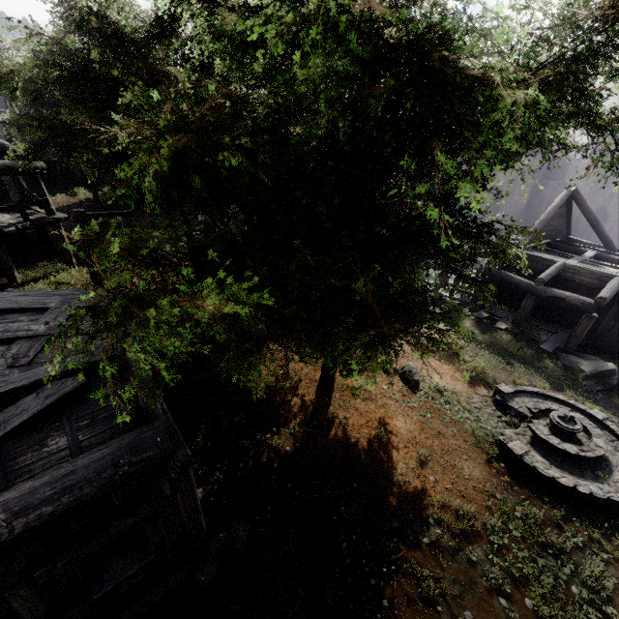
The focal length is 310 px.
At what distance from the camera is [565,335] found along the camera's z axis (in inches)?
587

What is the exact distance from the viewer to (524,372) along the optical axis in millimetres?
12734

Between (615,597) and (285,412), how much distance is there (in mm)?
8004

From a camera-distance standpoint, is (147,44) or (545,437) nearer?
(545,437)

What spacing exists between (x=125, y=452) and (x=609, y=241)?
83.8 ft

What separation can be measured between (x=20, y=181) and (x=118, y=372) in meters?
16.8

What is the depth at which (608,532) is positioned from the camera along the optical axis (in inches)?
284

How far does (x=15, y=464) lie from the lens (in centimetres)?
398

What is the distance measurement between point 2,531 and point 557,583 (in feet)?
30.7

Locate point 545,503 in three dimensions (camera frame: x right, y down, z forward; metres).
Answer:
(5.91, 4.87, 7.77)

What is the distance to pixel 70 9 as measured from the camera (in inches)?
358

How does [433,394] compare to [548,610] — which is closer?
[548,610]

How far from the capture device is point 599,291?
14383 millimetres

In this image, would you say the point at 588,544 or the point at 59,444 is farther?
the point at 588,544

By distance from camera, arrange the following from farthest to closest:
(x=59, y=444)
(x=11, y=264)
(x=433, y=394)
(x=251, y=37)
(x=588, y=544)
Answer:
(x=11, y=264)
(x=433, y=394)
(x=588, y=544)
(x=59, y=444)
(x=251, y=37)

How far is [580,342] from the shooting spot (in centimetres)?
1459

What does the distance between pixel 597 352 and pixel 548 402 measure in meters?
7.41

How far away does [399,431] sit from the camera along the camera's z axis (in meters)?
9.26

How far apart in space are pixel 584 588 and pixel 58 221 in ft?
73.4

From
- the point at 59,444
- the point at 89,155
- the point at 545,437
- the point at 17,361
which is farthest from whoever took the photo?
the point at 89,155

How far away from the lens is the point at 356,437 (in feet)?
29.2

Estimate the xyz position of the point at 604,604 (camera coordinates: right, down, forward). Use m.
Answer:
(5.74, 5.74, 6.04)

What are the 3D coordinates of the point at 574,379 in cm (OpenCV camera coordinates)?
(1072, 284, 1254)
